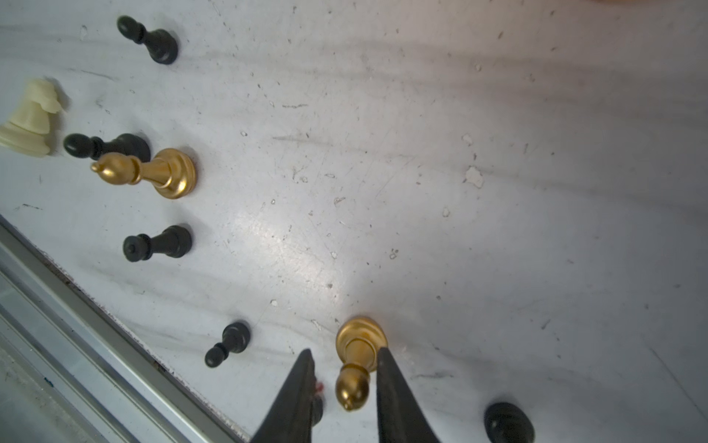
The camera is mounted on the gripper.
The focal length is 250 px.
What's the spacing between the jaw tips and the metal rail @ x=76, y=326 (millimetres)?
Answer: 200
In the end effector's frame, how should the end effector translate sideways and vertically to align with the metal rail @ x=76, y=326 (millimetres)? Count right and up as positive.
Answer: (-185, -49)
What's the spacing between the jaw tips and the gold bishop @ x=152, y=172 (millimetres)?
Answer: 122
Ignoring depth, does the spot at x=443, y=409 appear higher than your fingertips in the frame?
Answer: no
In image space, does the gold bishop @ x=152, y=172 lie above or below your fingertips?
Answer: above
